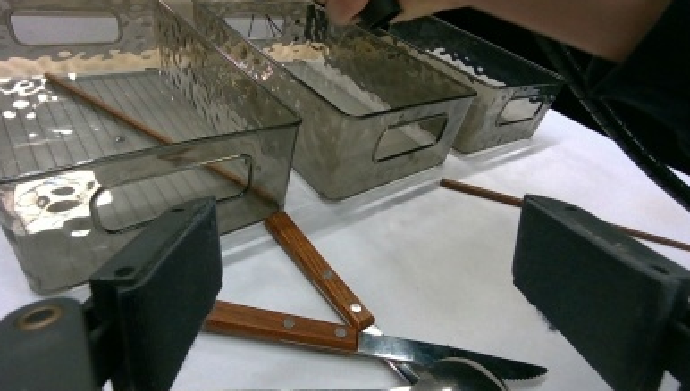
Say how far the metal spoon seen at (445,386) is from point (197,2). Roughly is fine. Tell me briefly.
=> The Euclidean distance from the metal spoon seen at (445,386) to point (197,2) measures 15 in.
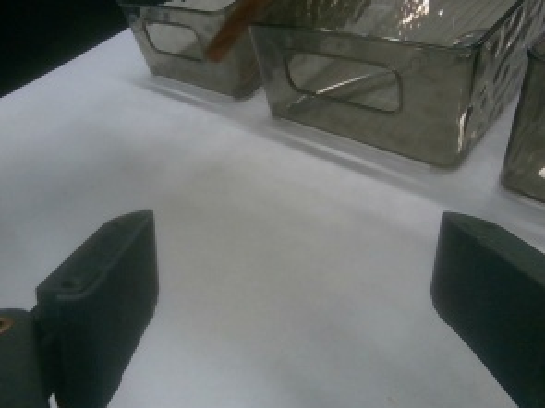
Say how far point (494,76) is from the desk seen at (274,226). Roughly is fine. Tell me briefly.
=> The Euclidean distance from point (494,76) to the desk seen at (274,226) measures 6 in.
